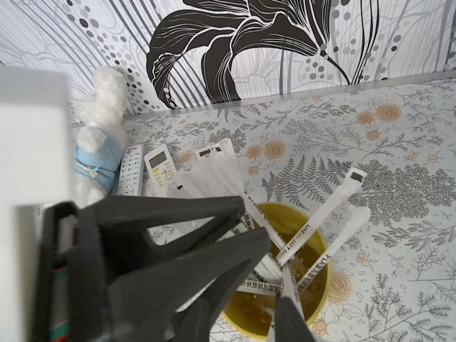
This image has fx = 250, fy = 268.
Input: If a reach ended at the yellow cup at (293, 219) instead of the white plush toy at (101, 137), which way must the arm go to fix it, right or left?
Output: left
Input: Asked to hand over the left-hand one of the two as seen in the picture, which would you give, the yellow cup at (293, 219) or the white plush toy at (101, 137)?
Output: the white plush toy
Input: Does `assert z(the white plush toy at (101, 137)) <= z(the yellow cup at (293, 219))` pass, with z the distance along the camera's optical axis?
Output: no
